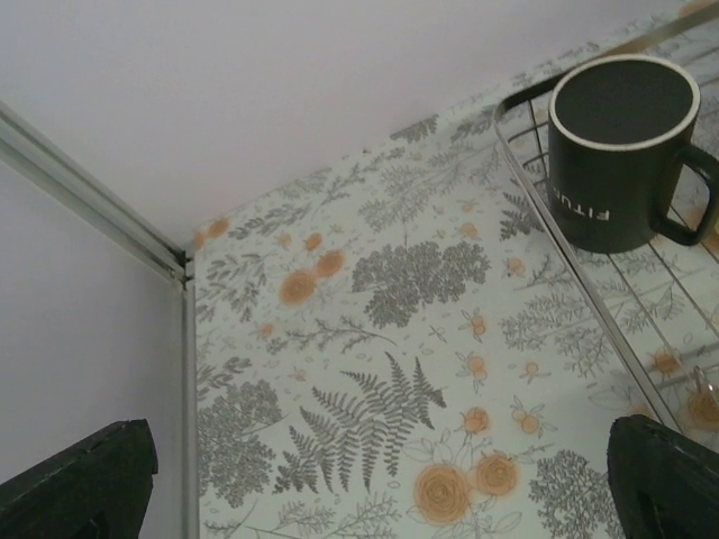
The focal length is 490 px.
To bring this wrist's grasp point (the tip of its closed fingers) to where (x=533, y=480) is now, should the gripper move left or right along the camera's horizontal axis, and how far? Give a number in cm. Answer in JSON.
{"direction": "right", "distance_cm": 11.4}

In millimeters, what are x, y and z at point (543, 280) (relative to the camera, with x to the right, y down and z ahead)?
(152, 9, 398)

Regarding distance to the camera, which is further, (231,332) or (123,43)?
(231,332)

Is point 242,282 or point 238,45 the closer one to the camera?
point 238,45

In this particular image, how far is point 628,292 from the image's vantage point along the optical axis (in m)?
0.366

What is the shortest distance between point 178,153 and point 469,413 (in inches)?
15.44

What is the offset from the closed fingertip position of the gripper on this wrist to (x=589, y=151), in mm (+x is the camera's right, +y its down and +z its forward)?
(132, -104, 187)

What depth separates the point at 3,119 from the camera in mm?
433

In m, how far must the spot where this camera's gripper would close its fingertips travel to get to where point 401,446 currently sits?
0.296

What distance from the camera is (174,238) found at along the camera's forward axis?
2.006ft

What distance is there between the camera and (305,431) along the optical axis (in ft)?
1.338

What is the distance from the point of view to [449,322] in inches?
16.14

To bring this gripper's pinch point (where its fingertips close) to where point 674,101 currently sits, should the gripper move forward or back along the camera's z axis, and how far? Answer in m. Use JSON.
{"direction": "forward", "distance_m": 0.181}

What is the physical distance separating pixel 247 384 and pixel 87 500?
391 mm

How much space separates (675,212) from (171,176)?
0.490 m

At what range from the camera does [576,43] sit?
1.697ft

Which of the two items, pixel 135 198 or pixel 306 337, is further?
pixel 135 198

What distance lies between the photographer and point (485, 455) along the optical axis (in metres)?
0.346

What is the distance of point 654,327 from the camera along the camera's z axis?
0.341 meters

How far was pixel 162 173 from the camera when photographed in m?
0.533

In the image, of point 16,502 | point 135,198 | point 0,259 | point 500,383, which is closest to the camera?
point 16,502

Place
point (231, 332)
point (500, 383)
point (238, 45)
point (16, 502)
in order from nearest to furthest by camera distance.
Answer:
point (16, 502) → point (500, 383) → point (238, 45) → point (231, 332)

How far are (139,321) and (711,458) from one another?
547 mm

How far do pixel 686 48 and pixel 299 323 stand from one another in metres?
0.462

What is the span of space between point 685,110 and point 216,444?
431 millimetres

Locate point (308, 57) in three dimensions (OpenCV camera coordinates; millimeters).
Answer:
(-49, -203, 466)

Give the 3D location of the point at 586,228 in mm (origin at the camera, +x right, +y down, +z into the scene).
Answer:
(161, -29, 341)
